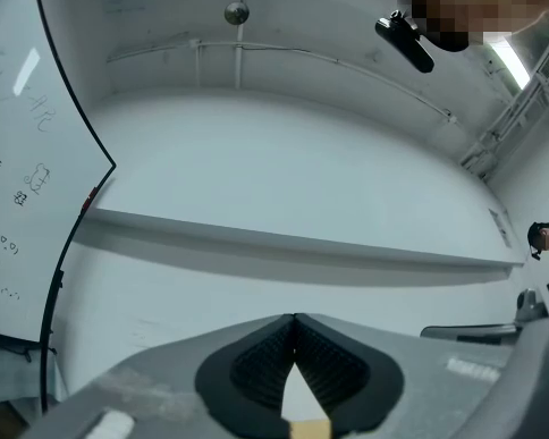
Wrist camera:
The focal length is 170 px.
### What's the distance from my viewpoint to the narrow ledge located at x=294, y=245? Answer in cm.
About 73.6 cm.

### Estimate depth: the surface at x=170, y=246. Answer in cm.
About 72.5 cm.

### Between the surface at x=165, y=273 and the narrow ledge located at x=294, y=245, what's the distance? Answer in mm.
About 582 mm.

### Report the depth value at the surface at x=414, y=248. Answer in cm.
About 69.8 cm.

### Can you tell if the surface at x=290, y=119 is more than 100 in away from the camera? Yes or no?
No.

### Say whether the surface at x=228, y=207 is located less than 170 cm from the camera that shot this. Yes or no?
Yes.

